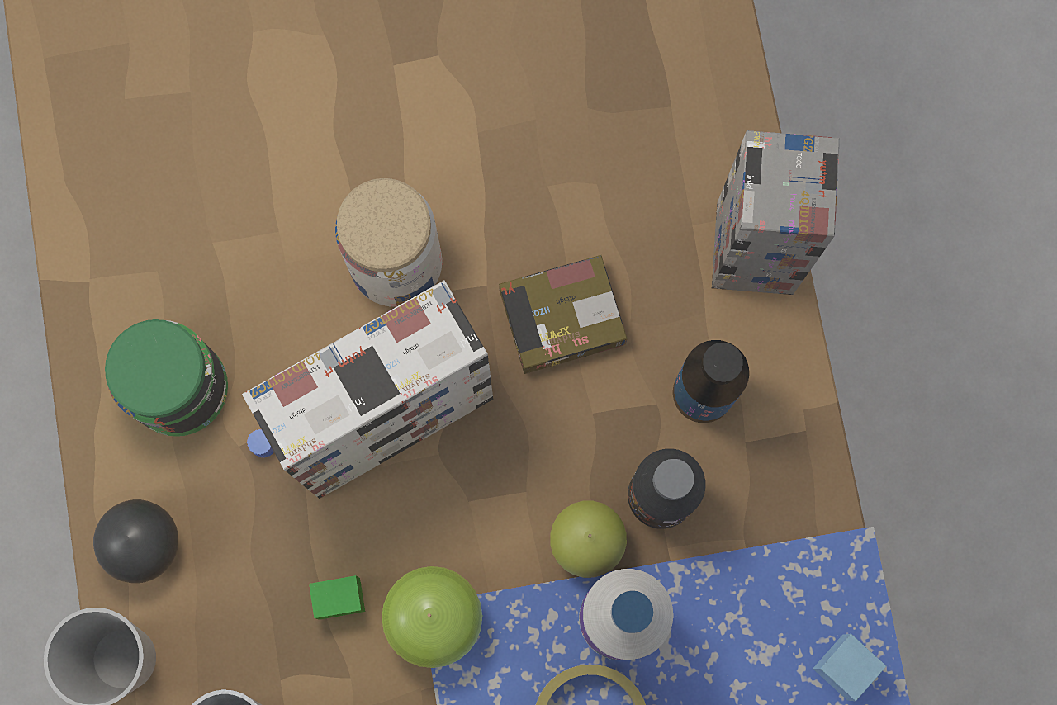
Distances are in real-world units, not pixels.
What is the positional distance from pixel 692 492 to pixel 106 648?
49.0cm

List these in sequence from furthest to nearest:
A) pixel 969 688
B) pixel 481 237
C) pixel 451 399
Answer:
pixel 969 688 > pixel 481 237 > pixel 451 399

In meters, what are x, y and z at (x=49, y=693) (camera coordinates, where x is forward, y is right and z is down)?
(2.193, -0.622, 0.442)

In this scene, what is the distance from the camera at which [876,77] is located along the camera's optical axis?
234.9 centimetres

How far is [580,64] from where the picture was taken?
4.796 ft

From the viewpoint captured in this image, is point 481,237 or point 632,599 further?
point 481,237

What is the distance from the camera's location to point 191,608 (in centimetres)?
137.6

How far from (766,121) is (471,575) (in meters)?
0.462

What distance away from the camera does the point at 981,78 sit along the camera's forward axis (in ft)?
7.704

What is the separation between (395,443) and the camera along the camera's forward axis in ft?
4.409

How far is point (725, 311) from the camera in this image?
1422mm

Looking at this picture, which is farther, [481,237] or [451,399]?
[481,237]

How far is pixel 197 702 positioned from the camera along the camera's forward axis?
4.124 feet

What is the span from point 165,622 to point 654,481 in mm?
421

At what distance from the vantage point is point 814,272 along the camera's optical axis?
2.297 meters

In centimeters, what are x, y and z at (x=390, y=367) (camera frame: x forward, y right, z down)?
(120.1, -9.8, 1.1)

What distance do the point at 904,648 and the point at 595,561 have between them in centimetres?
100.3
